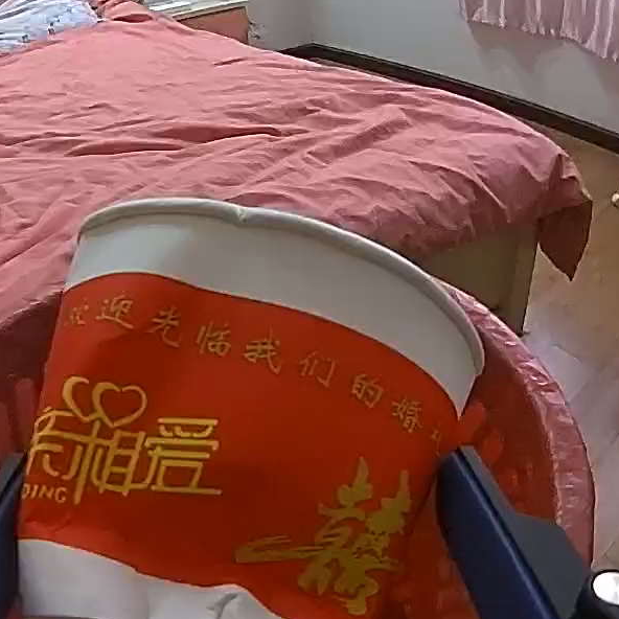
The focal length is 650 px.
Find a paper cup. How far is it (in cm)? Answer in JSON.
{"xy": [256, 383], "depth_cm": 10.5}
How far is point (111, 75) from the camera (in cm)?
156.7
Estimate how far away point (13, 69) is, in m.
1.768
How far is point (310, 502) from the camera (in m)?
0.098
